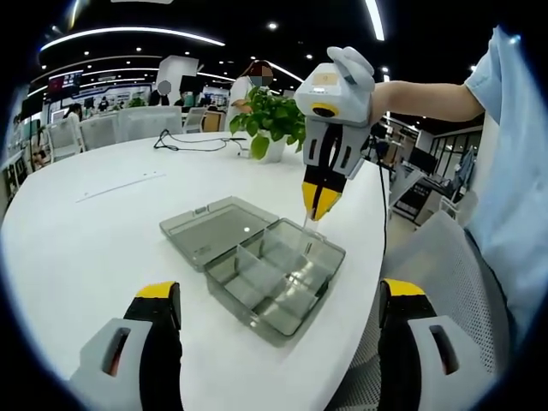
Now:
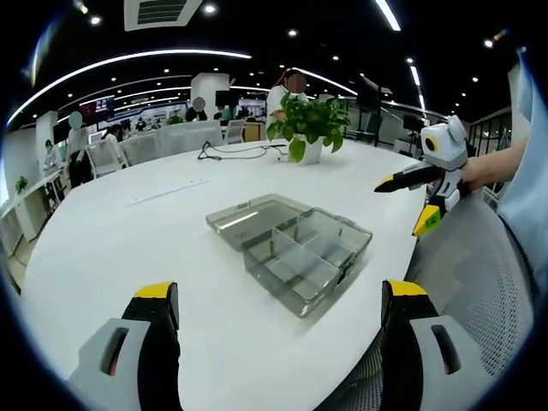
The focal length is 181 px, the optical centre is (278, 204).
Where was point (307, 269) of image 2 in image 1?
[277, 290]
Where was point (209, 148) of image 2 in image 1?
[167, 136]
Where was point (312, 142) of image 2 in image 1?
[276, 140]
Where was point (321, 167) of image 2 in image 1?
[283, 166]
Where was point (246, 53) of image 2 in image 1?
[220, 40]
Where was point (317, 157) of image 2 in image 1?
[279, 156]
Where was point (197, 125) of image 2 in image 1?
[158, 110]
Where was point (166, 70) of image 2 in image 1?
[138, 49]
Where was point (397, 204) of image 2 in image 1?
[362, 212]
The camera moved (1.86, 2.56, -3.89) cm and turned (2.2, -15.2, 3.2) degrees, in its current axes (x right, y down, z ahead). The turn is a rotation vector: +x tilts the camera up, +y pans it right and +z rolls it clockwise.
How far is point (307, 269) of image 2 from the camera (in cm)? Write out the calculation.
Match in image 1: (277, 290)
Lens distortion: too large to triangulate
Depth ≈ 24.5 cm
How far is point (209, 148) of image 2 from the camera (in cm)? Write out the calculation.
Match in image 1: (167, 136)
Lens distortion: too large to triangulate
Depth ≈ 105.0 cm
